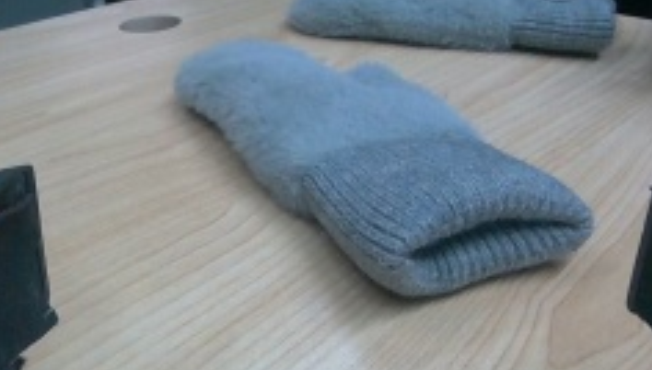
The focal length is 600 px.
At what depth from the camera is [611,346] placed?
0.595 feet

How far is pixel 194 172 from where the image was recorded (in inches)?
10.58

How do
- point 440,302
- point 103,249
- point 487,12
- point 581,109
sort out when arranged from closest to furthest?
point 440,302
point 103,249
point 581,109
point 487,12

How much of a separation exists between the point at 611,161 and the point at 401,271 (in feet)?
0.463

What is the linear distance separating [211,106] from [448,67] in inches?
6.56

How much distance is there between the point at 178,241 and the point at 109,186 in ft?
0.188

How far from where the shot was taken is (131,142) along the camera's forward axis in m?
0.296

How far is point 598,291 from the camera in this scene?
202 millimetres

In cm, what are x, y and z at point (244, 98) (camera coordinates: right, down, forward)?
(-3.7, -3.9, 26.7)

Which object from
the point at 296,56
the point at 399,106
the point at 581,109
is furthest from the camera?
the point at 581,109

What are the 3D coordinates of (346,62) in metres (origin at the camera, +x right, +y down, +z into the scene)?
(0.013, -0.080, 0.392)

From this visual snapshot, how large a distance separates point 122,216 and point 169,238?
1.05 inches

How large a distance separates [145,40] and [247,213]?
25.6cm

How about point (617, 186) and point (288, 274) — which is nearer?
point (288, 274)

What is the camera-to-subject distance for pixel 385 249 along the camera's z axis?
18.5cm

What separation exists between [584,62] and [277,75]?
0.217m

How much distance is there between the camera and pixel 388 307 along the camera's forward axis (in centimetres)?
19.5

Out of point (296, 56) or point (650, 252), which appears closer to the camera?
point (650, 252)

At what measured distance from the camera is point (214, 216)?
0.782ft

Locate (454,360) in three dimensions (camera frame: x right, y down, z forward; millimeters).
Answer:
(36, 50, 176)

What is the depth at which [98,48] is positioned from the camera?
0.424m

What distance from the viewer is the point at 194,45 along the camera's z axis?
0.428 meters

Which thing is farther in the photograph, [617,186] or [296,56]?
[296,56]
